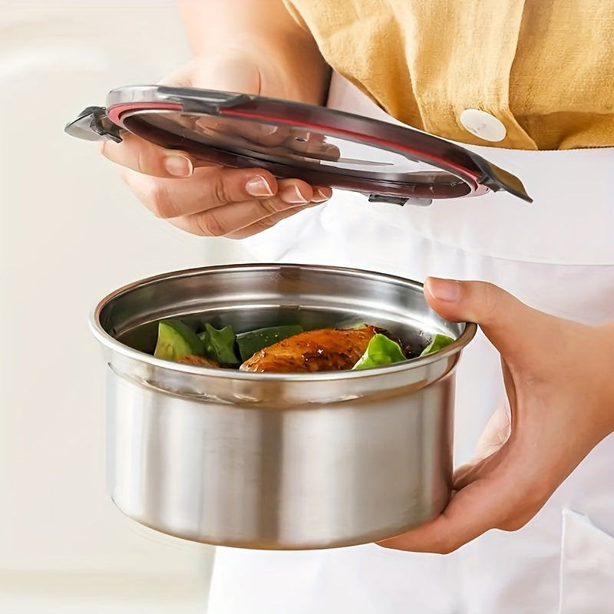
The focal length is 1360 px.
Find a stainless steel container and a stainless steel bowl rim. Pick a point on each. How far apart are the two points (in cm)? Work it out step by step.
Stainless steel container: pixel (278, 418), depth ≈ 55.3 cm
Stainless steel bowl rim: pixel (264, 376), depth ≈ 53.9 cm
Offset in the image plane ≈ 1.9 cm
Depth offset = 55.3 - 53.9 = 1.4 cm
Total distance = √(offset in the image plane² + depth offset²) = √(1.9² + 1.4²) = 2.4 cm
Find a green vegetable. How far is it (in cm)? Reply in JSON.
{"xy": [264, 338], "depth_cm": 68.7}
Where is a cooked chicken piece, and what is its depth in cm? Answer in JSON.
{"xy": [313, 351], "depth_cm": 64.1}
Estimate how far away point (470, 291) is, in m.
0.613
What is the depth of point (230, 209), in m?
0.723
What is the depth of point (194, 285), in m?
0.689
